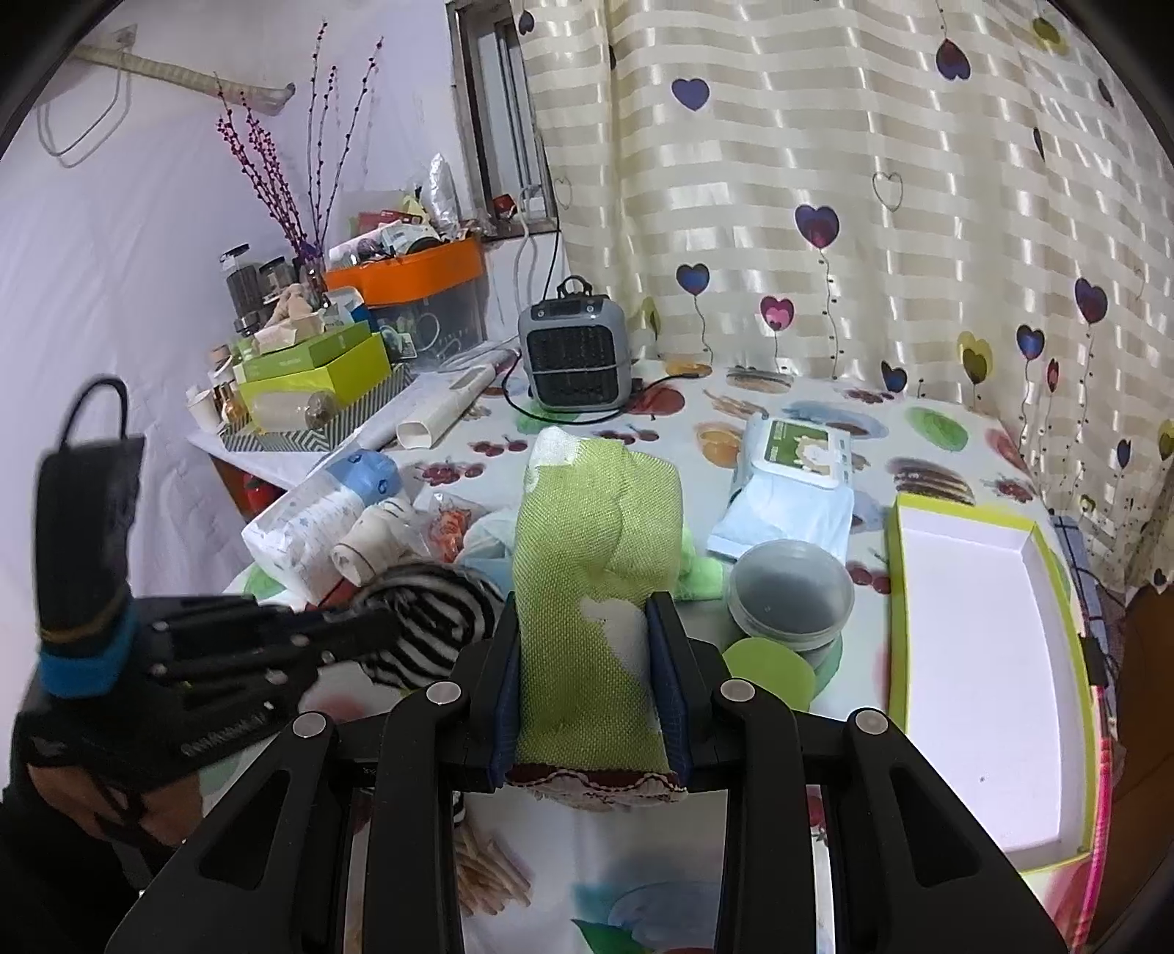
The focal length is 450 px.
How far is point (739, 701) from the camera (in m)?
0.073
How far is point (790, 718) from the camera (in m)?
0.067
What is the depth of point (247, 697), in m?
0.100
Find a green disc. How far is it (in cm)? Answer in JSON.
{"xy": [767, 668], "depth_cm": 17.7}
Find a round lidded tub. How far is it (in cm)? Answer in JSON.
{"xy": [793, 595], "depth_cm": 21.1}
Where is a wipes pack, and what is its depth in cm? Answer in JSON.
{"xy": [795, 478], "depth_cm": 27.1}
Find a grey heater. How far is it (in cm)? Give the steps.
Position in the image: (577, 352)
Endpoints: (524, 360), (628, 340)
Size in pixels = sqrt((628 - 524)^2 + (360 - 340)^2) = 106 px
Real size: about 11.5 cm
Distance = focal length * real size / size in pixels = 450 * 11.5 / 106 = 48.8 cm
